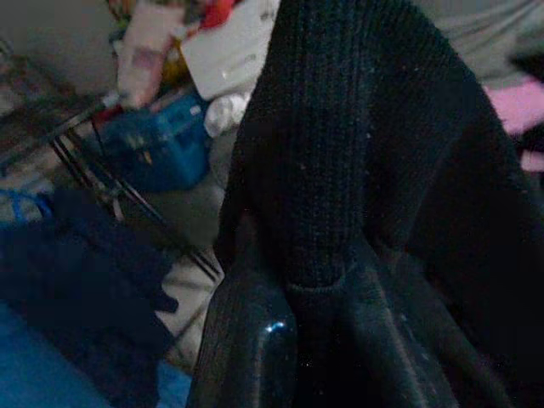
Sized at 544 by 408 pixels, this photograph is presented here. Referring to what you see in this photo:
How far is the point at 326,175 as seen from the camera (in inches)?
2.29

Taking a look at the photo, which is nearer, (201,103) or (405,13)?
(405,13)

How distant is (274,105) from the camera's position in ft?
0.21

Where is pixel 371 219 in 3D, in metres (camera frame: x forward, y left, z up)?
(0.087, -0.024, -0.004)

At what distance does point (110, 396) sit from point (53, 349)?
0.12 metres

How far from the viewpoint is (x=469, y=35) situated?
990 mm

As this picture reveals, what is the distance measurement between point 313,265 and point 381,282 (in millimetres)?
13

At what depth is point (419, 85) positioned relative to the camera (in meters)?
0.07

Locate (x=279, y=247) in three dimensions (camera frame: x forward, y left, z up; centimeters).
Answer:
(6.4, -0.1, -0.8)

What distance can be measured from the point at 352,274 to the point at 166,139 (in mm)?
1067

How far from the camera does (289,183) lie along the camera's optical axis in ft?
0.20

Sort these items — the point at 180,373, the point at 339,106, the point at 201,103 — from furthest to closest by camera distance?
the point at 201,103
the point at 180,373
the point at 339,106

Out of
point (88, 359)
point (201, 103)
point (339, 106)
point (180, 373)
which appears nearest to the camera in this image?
point (339, 106)

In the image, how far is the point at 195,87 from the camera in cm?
114.6

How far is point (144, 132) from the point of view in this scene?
1.07 m

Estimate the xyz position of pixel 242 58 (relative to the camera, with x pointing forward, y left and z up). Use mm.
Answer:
(1021, 96, 436)

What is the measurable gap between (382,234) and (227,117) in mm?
979

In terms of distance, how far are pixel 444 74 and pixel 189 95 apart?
1.14 meters

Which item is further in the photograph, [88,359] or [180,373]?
[180,373]

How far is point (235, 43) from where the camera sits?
1017 millimetres

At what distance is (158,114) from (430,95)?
1.06 metres

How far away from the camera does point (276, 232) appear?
0.212 ft
